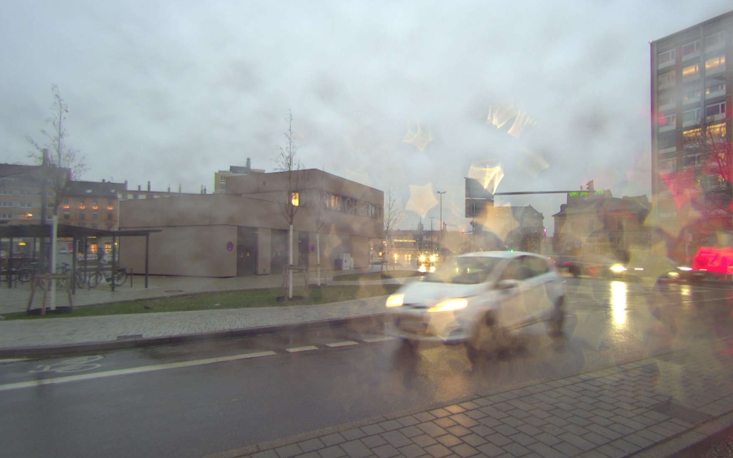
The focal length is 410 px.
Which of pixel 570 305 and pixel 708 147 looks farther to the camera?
pixel 708 147

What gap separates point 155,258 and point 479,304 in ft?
78.6

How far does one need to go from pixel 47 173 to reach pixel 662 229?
70979 mm

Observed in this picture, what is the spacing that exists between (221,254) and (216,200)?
9.53 ft

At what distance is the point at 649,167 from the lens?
237ft

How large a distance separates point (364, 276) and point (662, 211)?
6906 cm

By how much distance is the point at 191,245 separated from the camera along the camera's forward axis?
24.1m

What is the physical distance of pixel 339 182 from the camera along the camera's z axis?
3506cm

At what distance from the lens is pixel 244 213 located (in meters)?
24.8

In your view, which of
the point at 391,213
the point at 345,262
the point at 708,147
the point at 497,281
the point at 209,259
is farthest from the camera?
the point at 708,147

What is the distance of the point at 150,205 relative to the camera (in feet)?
84.5

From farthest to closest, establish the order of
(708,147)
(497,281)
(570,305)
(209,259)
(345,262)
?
(708,147) → (345,262) → (209,259) → (570,305) → (497,281)

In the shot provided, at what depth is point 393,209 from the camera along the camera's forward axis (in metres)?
26.3

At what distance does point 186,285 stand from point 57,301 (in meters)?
5.53

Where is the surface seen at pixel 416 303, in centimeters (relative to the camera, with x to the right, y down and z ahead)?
(81, 116, 663)

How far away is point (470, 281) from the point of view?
6.55 meters

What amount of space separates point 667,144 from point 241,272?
7675cm

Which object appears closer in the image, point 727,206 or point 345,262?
point 727,206

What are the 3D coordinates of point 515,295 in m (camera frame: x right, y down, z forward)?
(2.42, 1.04, 6.62)

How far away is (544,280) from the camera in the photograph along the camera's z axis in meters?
7.25

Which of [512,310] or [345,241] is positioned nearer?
[512,310]

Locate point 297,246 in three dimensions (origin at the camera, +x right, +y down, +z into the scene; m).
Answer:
(-4.98, 1.20, 30.04)

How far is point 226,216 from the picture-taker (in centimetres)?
2339
